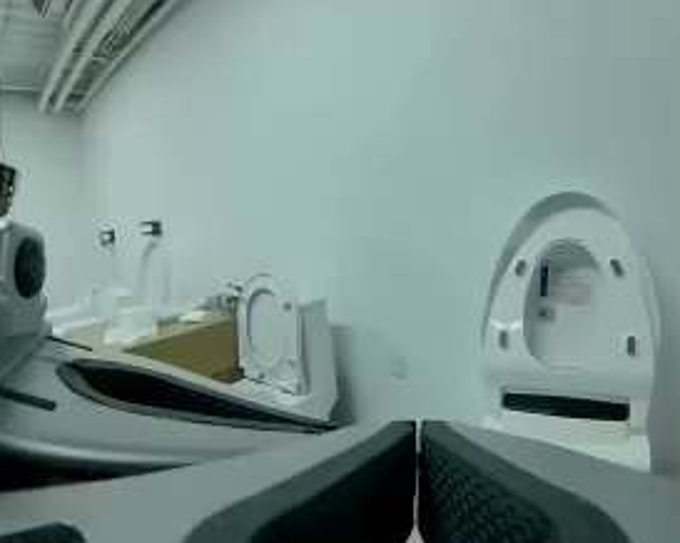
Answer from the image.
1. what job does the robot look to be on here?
It looks like a toilet handling or cleaning task, though no action is clearly underway.
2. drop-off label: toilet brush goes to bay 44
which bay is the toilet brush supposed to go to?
bay 44
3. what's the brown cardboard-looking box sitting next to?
It's next to a white toilet with its seat up, on the toilet's left.
4. Where along the depth axis is the seat at 571,305, counting from the camera in millimetres? Return JSON.
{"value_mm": 819}
5. How far off is point 337,70 from whoever took this picture in millimetres? Return JSON.
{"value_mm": 1365}
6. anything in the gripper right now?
No, nothing visible in it
7. How far away does point 511,33 sit from the point where this was shot in millimetres? Return JSON.
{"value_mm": 902}
